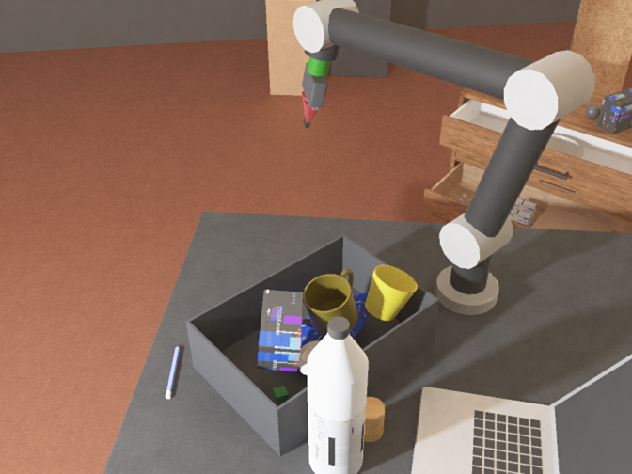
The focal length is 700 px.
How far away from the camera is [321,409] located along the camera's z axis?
1020 millimetres

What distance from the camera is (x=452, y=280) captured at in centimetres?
142.4

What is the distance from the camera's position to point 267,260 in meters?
1.556

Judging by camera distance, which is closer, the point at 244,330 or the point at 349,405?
the point at 349,405

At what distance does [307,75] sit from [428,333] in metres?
0.646

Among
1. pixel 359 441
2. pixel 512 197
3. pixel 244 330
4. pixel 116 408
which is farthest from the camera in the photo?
pixel 116 408

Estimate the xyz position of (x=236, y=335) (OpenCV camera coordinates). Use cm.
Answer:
(-15.3, 18.9, 134.7)

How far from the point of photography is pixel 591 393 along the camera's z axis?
1143mm

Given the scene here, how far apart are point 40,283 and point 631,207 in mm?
1936

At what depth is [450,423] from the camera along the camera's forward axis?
3.910 ft

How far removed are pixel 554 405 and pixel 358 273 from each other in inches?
17.97

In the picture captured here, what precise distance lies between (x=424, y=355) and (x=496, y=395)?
0.153 m

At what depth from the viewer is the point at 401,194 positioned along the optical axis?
113.68 inches

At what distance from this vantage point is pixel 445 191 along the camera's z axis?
7.903ft

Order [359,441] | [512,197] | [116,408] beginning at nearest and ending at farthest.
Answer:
1. [359,441]
2. [512,197]
3. [116,408]

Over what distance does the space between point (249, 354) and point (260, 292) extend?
0.388ft

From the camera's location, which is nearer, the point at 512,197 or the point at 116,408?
the point at 512,197

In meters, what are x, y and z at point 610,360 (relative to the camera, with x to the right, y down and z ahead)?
(0.559, 0.235, 1.317)

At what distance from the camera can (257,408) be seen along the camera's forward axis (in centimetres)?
114.7

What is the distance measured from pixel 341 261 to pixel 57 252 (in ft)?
4.976

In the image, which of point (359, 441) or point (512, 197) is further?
point (512, 197)

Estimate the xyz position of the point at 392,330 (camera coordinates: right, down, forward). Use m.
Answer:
(0.134, 0.163, 1.217)

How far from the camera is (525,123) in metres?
1.102
